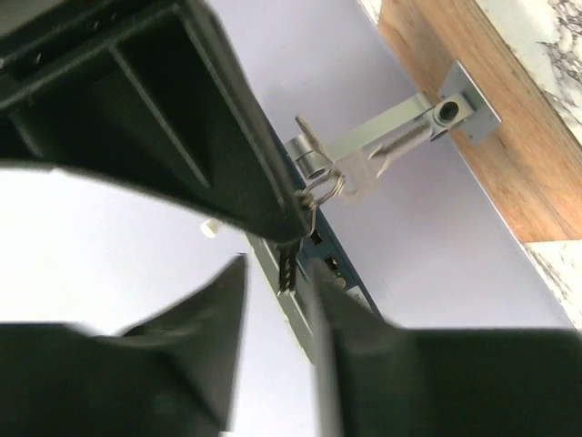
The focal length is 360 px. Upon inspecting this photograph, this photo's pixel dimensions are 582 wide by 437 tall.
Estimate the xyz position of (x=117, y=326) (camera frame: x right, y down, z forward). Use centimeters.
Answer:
(-34.1, 20.1, 68.6)

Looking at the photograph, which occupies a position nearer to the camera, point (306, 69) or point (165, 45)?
point (165, 45)

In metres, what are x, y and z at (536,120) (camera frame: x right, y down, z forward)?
(0.266, -0.112, 0.385)

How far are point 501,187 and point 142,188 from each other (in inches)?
21.86

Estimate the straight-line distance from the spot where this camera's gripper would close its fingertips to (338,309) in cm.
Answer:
6.2

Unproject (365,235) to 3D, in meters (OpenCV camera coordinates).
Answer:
(0.130, 0.023, 0.645)

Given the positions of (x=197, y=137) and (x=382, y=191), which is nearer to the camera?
(x=197, y=137)

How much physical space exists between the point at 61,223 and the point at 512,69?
803mm

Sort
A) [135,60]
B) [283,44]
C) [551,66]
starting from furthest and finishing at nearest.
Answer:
[283,44] > [551,66] > [135,60]

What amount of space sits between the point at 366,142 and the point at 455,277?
0.30m

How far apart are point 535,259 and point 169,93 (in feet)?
2.14

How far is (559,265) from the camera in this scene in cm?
52.1

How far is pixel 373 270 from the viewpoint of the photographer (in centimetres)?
63.8

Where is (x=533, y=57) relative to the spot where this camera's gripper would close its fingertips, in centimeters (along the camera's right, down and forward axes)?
(25.2, -18.8, 21.2)

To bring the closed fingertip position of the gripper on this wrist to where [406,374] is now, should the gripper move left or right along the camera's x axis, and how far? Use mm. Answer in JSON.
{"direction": "right", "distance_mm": 17}

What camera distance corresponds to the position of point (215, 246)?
67.9 centimetres

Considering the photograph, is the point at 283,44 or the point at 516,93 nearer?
the point at 516,93

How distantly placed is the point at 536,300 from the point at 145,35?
710mm

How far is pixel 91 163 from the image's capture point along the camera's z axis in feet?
0.37

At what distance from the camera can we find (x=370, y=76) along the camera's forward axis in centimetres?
67.2

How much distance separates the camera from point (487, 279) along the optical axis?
2.026 ft

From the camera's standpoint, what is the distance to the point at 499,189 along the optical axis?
21.26 inches

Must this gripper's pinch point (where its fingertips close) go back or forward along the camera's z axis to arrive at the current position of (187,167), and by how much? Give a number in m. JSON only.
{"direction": "back", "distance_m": 0.031}

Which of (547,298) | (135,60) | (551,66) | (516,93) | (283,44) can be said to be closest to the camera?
(135,60)

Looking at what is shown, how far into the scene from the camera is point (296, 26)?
2.294ft

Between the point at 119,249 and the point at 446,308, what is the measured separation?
2.043 ft

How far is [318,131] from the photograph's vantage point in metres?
0.67
